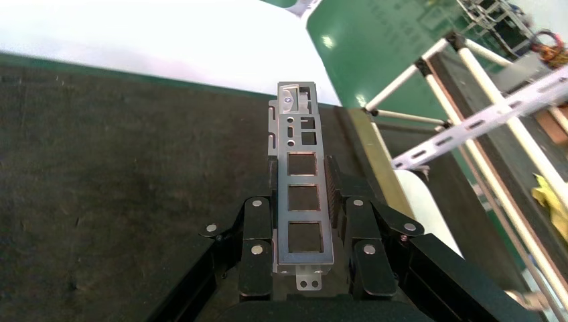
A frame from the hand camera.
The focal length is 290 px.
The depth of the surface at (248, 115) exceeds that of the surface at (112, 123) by 8.4 cm.
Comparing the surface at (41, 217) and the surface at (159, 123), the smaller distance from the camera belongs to the surface at (41, 217).
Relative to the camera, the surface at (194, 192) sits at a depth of 22.9 cm.
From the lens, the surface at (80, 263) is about 16.8 cm away.
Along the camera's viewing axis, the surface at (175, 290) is 8.2 cm out.
